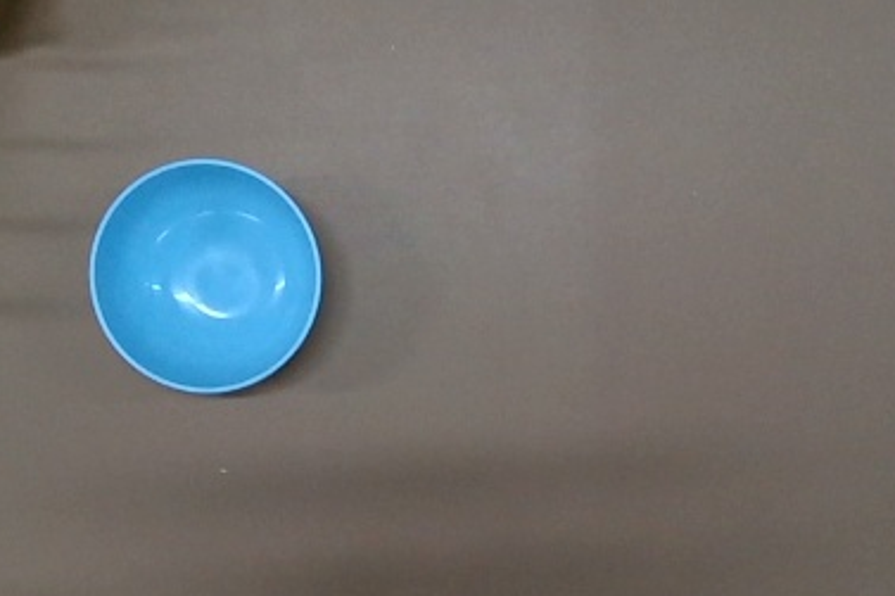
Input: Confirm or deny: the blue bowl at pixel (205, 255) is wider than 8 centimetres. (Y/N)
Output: Y
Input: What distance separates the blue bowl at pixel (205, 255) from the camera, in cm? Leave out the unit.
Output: 56.4
